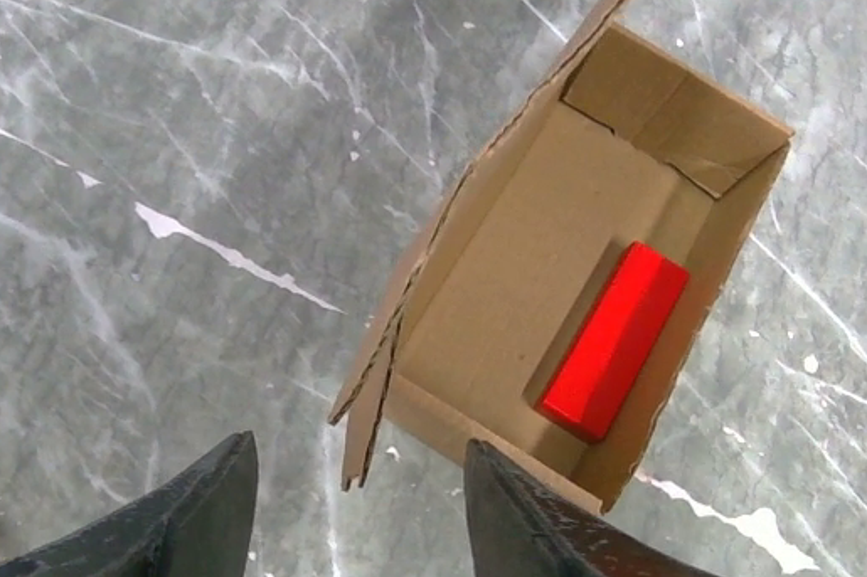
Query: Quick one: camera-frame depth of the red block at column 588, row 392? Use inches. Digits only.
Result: 10.5
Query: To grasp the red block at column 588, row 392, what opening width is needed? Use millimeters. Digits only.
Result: 29
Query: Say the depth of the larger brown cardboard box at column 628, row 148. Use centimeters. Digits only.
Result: 31.1
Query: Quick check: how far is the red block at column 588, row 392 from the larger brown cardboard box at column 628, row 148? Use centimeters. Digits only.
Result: 12.8
